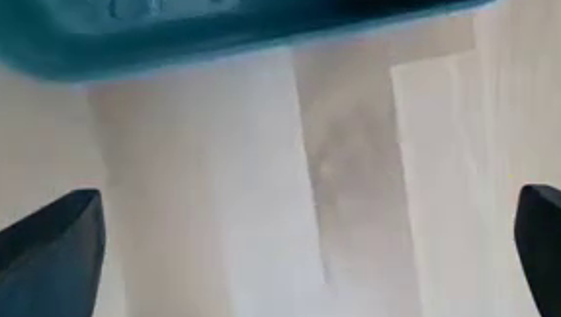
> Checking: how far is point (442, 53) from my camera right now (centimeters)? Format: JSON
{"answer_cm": 31}
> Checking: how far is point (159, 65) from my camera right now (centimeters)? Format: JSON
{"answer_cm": 21}
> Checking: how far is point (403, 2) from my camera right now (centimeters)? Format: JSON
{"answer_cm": 25}
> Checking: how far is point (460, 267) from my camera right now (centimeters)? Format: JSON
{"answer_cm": 33}
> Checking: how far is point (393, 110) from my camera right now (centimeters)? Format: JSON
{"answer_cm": 31}
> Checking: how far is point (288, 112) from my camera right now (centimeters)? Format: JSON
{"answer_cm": 30}
